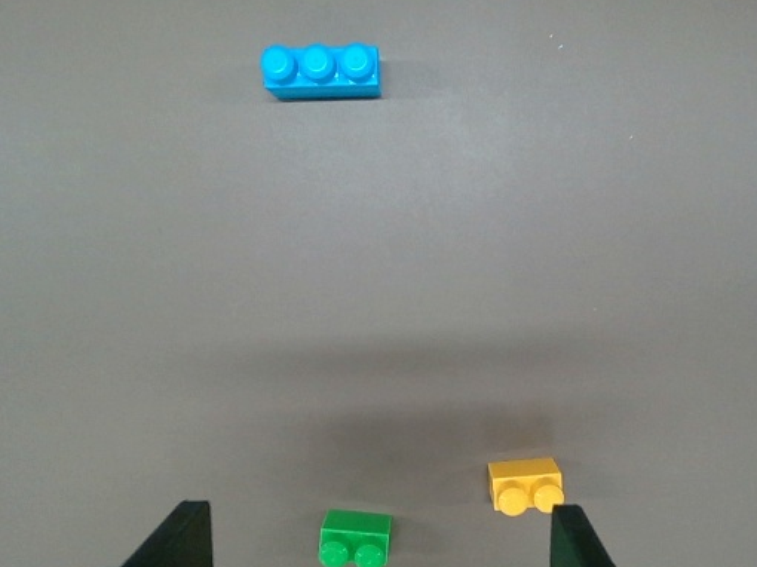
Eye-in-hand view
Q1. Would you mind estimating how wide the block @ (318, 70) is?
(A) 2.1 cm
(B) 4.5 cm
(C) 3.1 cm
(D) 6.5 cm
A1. (B) 4.5 cm

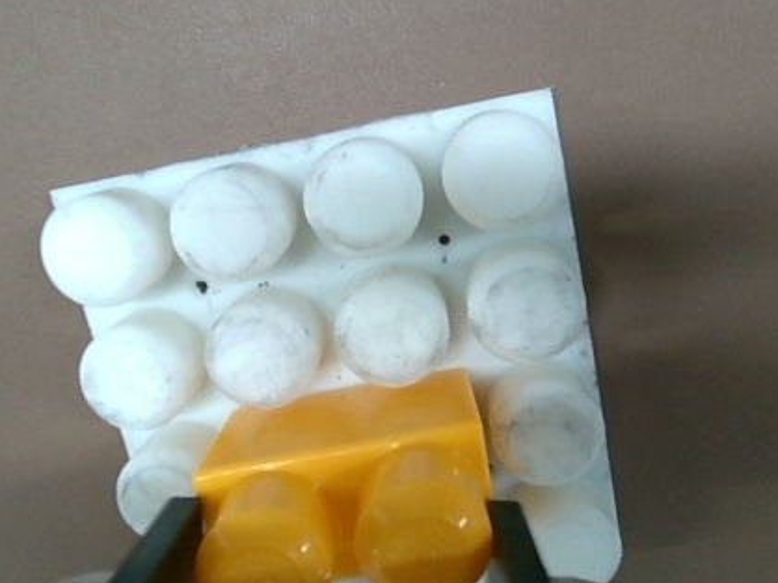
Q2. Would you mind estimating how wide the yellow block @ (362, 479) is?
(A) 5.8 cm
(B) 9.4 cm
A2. (A) 5.8 cm

